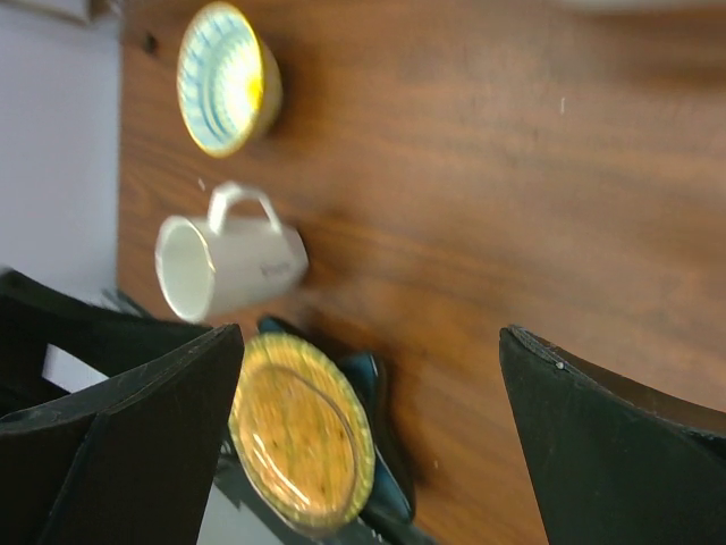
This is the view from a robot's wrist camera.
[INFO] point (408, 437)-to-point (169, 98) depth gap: 16.2cm
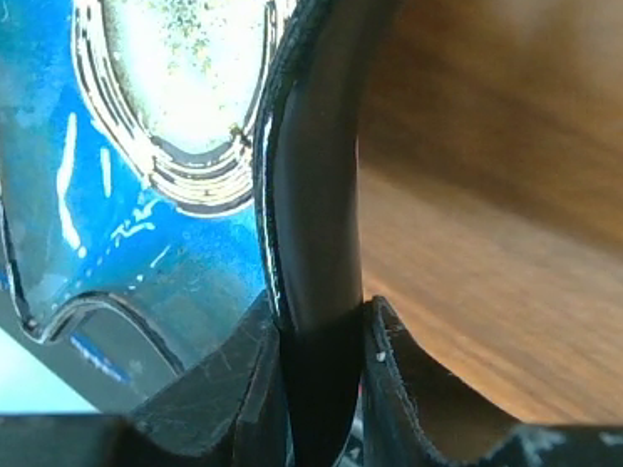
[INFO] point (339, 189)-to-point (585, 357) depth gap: 6.6cm
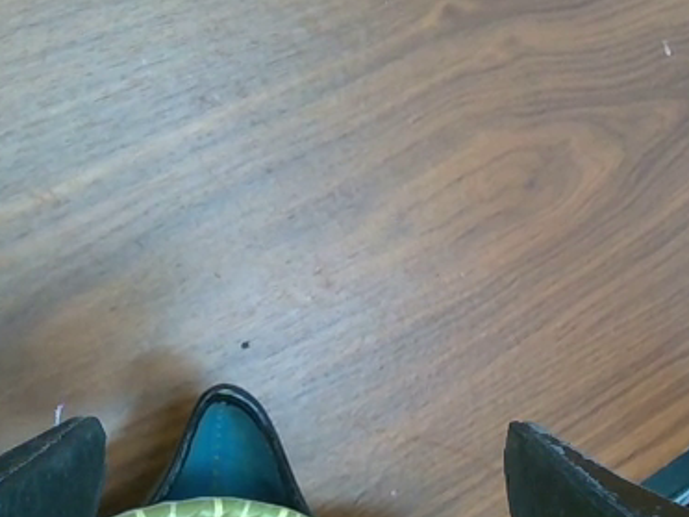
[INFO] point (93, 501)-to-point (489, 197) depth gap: 19.0cm
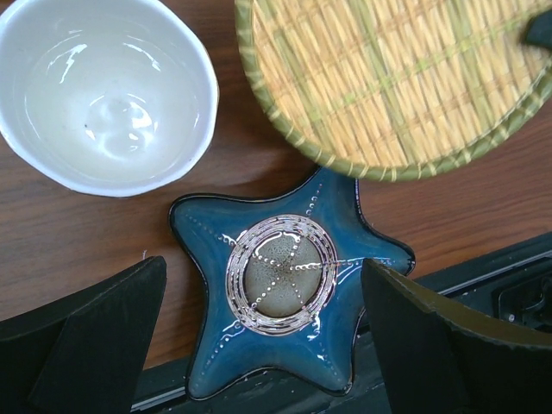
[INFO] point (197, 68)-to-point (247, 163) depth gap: 12.8cm
